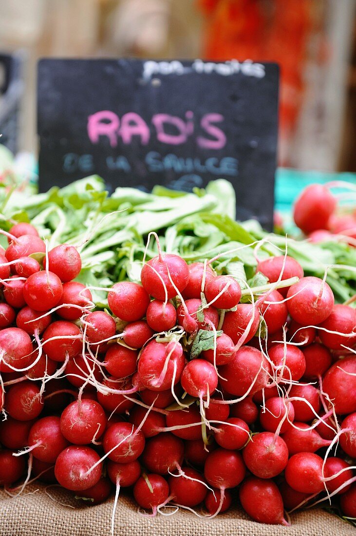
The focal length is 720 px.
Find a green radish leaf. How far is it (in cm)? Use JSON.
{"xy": [203, 342], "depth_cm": 38.5}
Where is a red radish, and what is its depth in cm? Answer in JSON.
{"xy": [245, 372], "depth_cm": 38.9}
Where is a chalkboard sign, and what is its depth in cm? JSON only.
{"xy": [161, 125], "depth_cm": 55.7}
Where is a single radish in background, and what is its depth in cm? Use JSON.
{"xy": [313, 208], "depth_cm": 56.1}
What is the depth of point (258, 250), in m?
0.46
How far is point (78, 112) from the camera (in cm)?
55.6
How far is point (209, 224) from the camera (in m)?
0.47
